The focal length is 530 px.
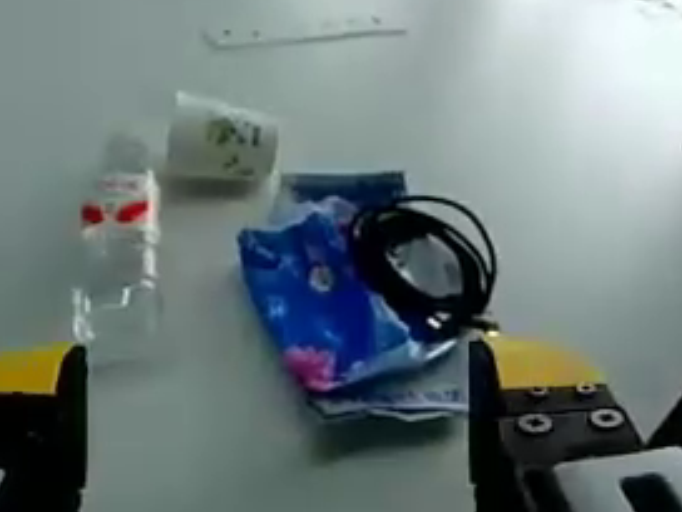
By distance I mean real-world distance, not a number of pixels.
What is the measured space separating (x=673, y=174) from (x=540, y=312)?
1.143 ft

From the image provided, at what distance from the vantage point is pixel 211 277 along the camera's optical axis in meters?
0.346

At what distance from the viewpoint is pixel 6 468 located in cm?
6.6

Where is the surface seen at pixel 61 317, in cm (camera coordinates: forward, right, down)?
(29.6, -16.9, 4.6)

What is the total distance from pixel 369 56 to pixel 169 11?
0.858 ft

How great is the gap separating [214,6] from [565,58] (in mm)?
542

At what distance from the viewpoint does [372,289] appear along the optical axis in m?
0.338

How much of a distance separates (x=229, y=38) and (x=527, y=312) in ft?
1.442

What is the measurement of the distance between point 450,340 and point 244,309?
0.424 ft

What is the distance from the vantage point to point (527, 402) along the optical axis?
0.305 feet

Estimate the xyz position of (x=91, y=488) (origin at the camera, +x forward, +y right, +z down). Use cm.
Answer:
(23.7, -12.1, 12.9)

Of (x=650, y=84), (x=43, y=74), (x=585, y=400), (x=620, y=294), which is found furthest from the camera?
(x=650, y=84)

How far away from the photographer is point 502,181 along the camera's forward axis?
48.5 cm

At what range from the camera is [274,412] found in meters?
0.295

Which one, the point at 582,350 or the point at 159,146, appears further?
the point at 159,146

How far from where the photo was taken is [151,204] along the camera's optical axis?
1.006 feet

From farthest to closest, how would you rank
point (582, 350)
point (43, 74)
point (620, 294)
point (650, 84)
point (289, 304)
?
1. point (650, 84)
2. point (43, 74)
3. point (620, 294)
4. point (582, 350)
5. point (289, 304)

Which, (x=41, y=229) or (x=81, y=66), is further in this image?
(x=81, y=66)

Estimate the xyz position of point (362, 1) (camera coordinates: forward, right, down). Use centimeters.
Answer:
(73.0, 3.8, -37.8)

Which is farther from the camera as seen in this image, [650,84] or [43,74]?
[650,84]

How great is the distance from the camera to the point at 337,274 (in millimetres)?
346

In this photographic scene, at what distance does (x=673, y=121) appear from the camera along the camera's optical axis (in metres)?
0.677

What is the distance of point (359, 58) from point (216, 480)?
49.4cm
